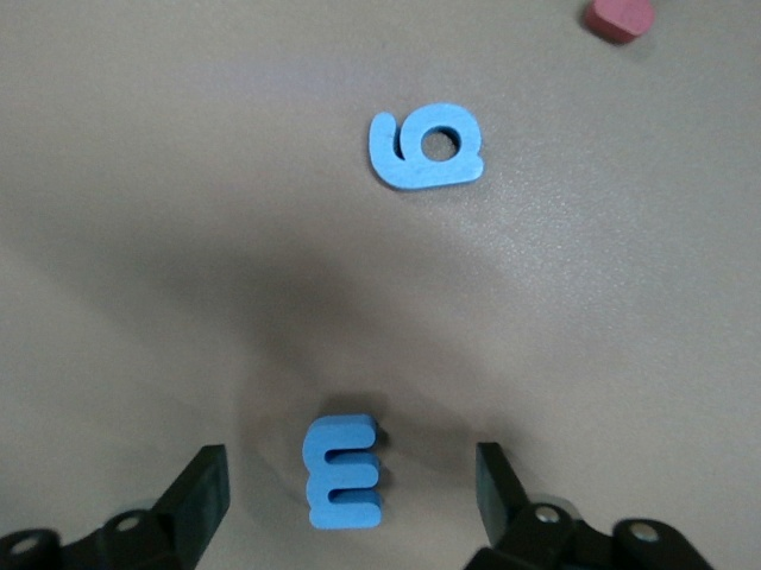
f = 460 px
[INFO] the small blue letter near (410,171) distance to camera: 13.5cm.
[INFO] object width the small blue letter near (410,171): 2.3cm.
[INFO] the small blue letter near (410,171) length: 3.2cm.
